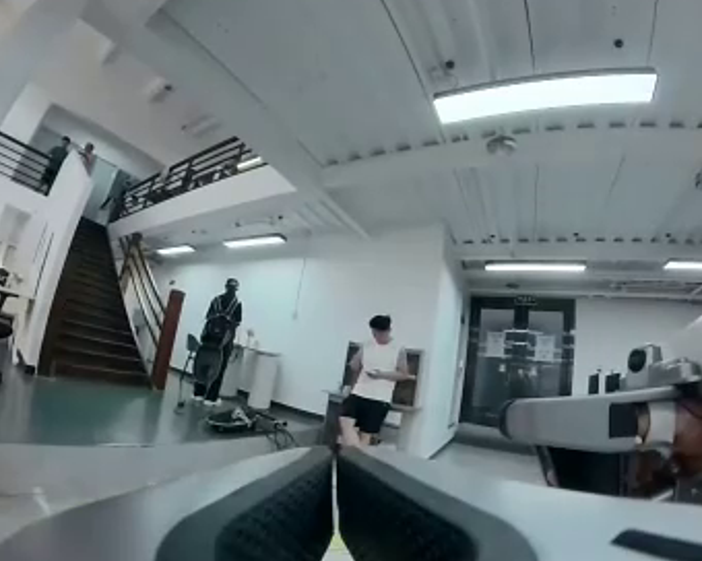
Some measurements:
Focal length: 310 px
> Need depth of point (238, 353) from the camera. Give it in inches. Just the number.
159.3
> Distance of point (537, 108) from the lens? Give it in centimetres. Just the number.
142.8
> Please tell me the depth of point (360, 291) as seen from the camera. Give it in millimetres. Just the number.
3769
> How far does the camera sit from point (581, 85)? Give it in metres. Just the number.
1.223
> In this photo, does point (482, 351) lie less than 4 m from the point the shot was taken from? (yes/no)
No.
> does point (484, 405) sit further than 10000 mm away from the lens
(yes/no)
No.
